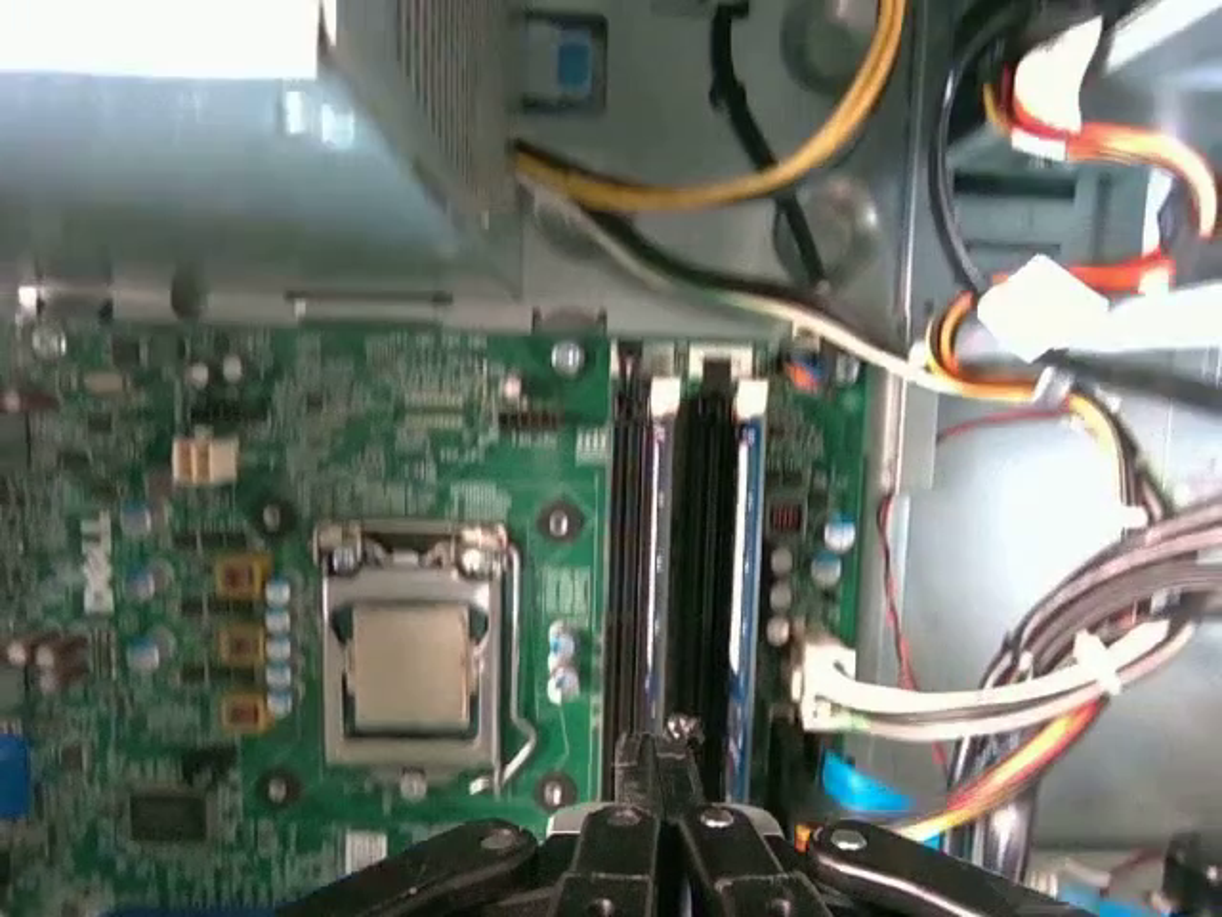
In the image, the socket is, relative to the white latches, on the left.
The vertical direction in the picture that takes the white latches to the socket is down.
